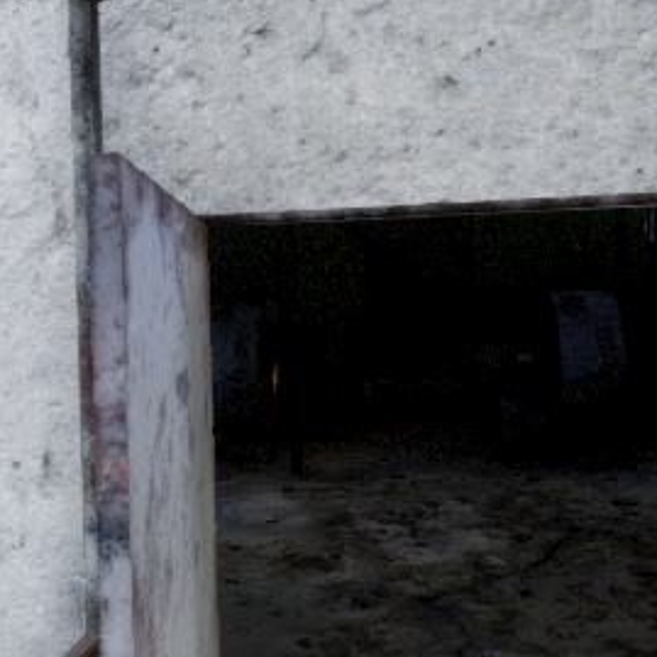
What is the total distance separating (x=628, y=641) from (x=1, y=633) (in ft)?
11.4

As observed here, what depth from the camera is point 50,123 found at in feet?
7.71

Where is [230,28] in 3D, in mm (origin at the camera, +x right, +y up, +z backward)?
(-298, 891, -2265)

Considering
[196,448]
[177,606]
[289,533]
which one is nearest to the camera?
[177,606]

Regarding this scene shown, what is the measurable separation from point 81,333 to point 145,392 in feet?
3.37

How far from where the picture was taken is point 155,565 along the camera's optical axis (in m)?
1.35

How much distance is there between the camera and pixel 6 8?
7.72ft

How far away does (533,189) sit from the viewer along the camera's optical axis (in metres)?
2.18

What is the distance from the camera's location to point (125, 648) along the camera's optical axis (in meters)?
1.16

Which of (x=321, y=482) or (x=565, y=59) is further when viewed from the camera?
(x=321, y=482)

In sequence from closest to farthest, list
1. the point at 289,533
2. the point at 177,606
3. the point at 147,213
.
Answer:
the point at 147,213 → the point at 177,606 → the point at 289,533

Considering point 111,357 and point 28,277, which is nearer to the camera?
point 111,357

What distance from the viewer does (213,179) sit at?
2292mm

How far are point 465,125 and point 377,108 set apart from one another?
0.25 m

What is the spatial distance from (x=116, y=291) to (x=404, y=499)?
673 centimetres

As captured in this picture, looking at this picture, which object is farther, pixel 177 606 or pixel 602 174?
pixel 602 174

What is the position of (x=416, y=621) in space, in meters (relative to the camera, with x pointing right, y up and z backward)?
(0.50, -1.74, -4.78)

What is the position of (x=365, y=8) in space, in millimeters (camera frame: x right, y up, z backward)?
(94, 914, -2213)

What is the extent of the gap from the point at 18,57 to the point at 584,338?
7336 millimetres

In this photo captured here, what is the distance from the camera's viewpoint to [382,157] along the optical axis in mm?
2226

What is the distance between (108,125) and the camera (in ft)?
7.63

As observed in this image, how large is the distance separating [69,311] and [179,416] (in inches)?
35.0

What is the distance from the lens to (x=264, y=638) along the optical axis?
14.8 feet
